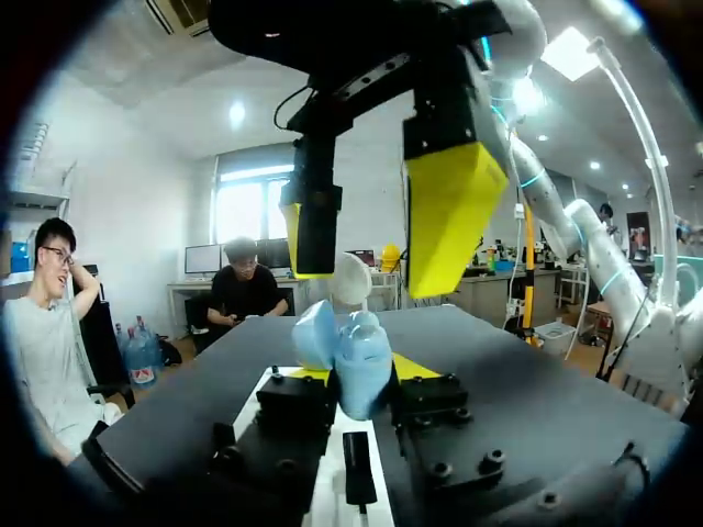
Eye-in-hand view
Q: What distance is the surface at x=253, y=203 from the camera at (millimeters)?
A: Depth: 2784 millimeters.
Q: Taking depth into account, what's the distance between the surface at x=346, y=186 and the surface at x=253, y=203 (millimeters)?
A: Roughly 1279 millimeters in a straight line.
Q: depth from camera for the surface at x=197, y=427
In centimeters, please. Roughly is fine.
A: Depth: 17 centimeters.
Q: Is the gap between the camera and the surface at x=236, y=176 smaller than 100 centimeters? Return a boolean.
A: False
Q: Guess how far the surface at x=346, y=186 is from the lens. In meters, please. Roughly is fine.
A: I'd estimate 2.80 meters.
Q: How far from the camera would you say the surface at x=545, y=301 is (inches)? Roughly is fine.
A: Roughly 61 inches from the viewpoint.
